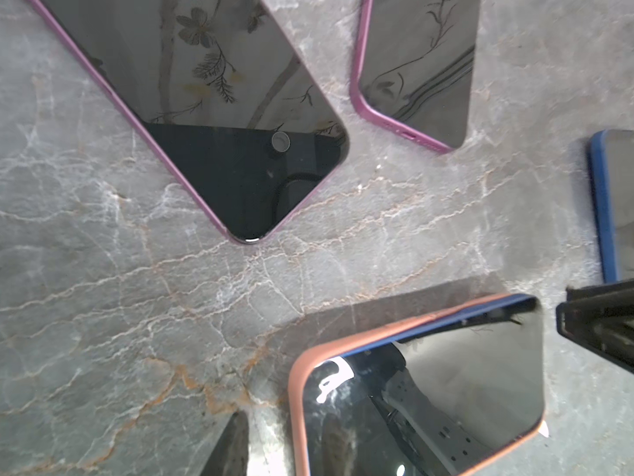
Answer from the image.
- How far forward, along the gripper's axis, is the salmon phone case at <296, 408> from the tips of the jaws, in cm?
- 1.4 cm
